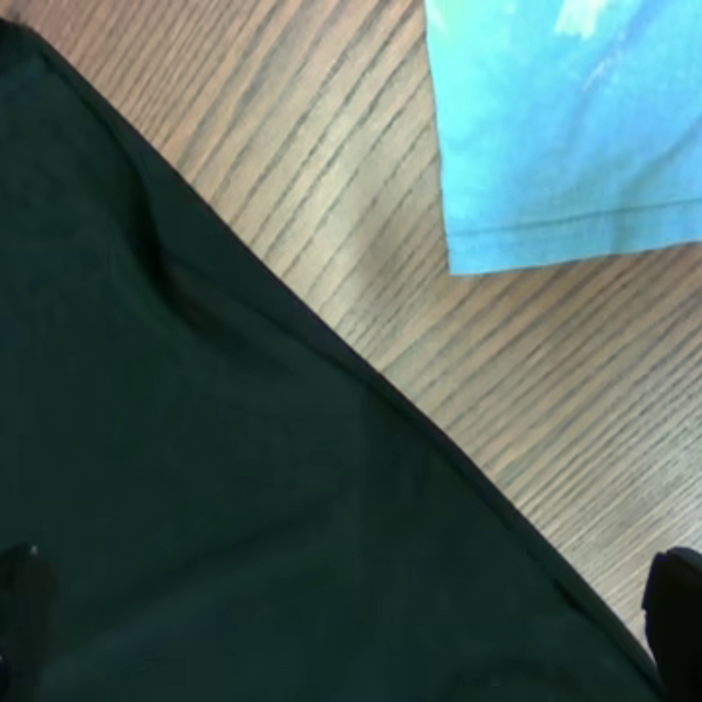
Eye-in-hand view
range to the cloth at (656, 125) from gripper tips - 0.203m
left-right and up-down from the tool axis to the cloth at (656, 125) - right: 0.108m / up: 0.050m
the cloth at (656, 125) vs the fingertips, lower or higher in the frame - higher
